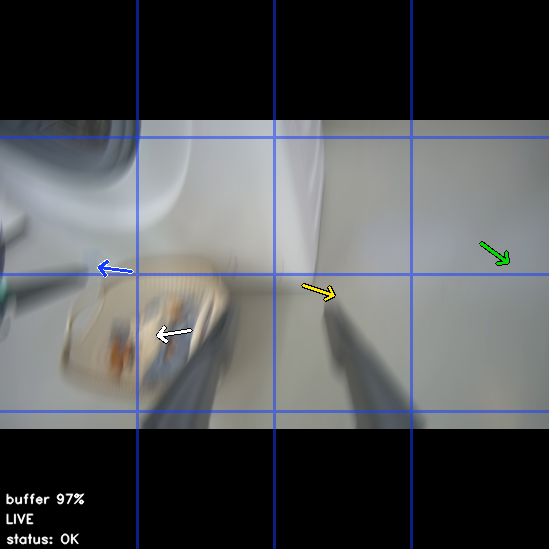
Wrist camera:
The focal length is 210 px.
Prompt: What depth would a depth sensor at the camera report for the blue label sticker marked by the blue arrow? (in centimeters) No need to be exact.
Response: 54 cm

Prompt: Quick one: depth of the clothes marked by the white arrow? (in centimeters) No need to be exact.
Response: 40 cm

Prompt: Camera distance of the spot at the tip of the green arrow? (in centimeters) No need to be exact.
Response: 35 cm

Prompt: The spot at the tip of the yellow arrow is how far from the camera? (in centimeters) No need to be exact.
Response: 41 cm

